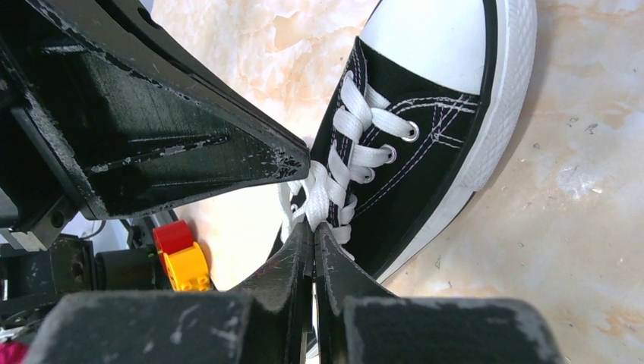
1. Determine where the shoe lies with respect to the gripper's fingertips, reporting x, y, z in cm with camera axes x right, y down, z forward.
(4.5, -4.3, -0.4)
